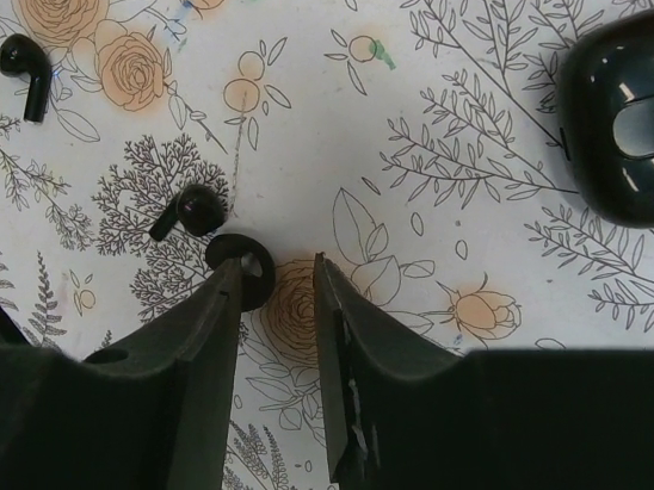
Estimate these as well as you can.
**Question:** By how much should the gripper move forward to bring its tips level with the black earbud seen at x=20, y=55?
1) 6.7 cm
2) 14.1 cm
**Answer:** 1

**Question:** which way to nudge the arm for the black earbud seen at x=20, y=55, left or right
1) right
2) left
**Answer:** 2

